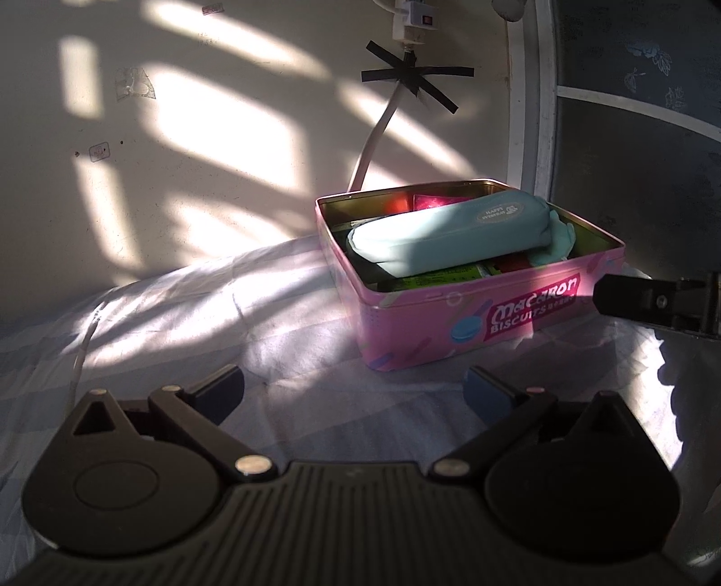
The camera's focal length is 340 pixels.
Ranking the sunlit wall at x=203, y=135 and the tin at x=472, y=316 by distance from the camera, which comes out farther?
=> the sunlit wall
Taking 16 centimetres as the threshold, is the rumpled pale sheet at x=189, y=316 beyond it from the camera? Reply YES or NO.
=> YES
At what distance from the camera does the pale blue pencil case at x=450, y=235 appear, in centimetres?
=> 30.5 centimetres
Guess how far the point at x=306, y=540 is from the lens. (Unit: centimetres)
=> 4.1 centimetres
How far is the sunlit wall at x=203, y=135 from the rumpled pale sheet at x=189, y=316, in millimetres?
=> 256 millimetres
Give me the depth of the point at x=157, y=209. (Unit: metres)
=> 0.431 metres
